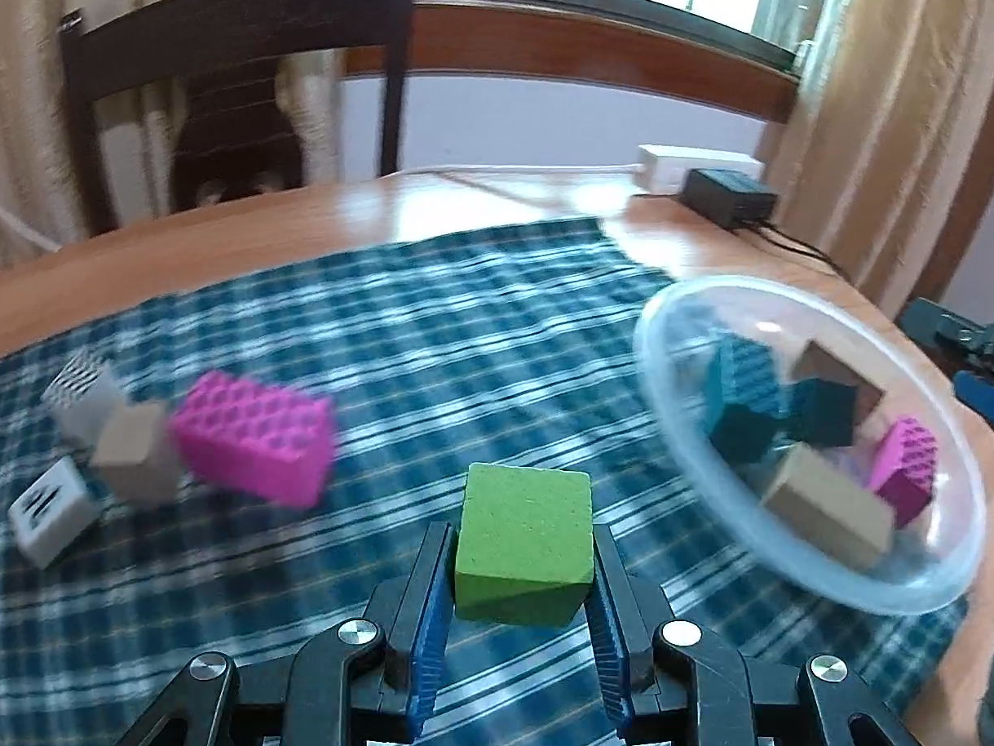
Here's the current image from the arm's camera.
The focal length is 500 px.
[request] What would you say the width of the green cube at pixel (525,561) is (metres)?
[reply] Approximately 0.029 m
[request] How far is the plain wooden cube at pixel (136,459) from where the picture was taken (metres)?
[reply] Approximately 0.146 m
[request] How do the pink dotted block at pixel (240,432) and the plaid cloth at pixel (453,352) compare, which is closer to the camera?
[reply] The pink dotted block
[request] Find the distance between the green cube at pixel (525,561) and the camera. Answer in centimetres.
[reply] Approximately 10.0 cm
